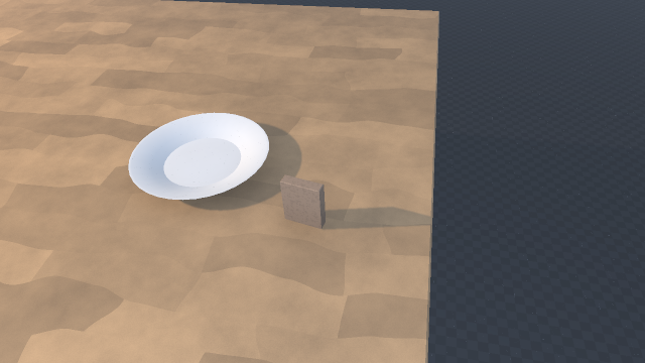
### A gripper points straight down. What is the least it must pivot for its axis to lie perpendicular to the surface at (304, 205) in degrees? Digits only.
90

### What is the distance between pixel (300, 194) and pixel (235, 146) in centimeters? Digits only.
16.1

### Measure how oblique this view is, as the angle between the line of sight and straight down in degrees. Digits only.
48

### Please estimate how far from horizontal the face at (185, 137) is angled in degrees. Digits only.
24

